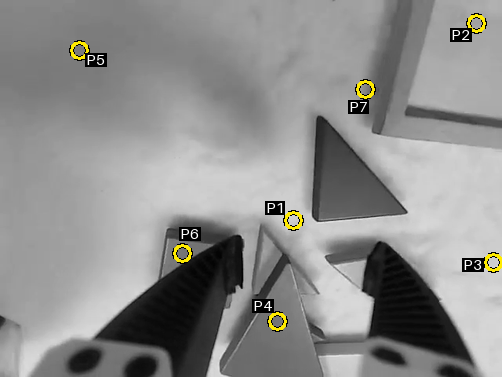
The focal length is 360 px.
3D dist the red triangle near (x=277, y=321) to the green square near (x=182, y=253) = 2.6 inches
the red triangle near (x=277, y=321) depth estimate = 7.5 inches
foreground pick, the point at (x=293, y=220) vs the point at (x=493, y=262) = The point at (x=293, y=220)
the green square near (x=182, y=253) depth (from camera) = 6.6 inches
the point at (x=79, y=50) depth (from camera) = 5.3 inches
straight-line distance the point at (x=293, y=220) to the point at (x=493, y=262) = 6.3 inches
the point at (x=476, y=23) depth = 7.1 inches
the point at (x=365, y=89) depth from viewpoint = 6.8 inches
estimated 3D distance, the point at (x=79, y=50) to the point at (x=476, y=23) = 7.4 inches
